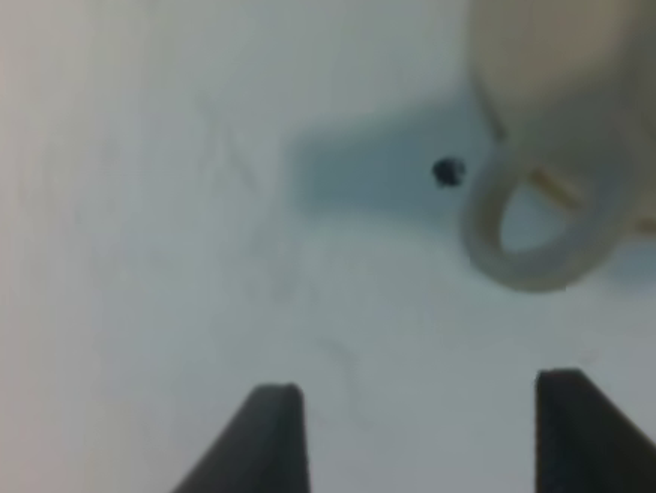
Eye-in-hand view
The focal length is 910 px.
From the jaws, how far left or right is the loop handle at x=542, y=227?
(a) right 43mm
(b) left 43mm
a
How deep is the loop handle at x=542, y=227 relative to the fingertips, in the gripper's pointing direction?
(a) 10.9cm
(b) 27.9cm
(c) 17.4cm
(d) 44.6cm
a
